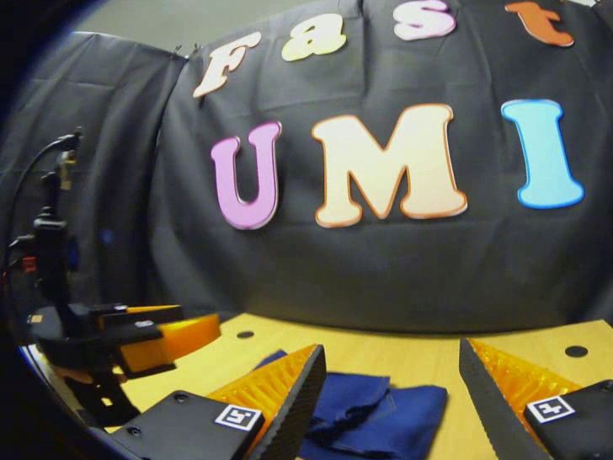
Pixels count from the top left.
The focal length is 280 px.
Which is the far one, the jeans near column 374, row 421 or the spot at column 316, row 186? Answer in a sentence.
Checking the jeans near column 374, row 421 against the spot at column 316, row 186, the farther from the camera turns out to be the spot at column 316, row 186.
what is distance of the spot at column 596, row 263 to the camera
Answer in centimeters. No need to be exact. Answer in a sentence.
The z-distance from the camera to the spot at column 596, row 263 is 34 cm.
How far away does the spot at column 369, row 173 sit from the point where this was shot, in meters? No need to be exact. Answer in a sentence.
The camera sees the spot at column 369, row 173 at a depth of 0.63 m.
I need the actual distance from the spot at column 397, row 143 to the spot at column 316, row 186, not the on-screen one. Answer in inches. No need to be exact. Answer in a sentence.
The vector from the spot at column 397, row 143 to the spot at column 316, row 186 has a length of 10 in.
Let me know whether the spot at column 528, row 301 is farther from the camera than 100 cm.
Nope
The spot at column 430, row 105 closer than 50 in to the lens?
Yep
